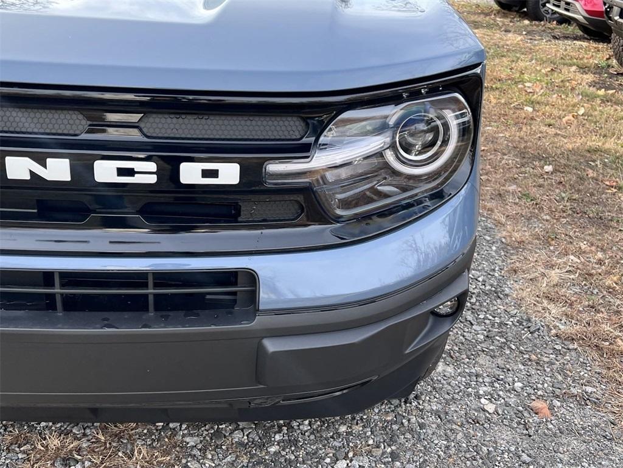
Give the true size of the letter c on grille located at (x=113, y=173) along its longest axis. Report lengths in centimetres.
Maybe 11 centimeters.
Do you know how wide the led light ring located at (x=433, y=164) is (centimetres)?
Somewhere near 13 centimeters.
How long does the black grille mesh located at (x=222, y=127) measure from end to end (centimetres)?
28 centimeters or so.
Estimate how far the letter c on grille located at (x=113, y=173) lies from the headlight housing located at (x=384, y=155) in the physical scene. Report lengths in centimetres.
My estimate is 47 centimeters.
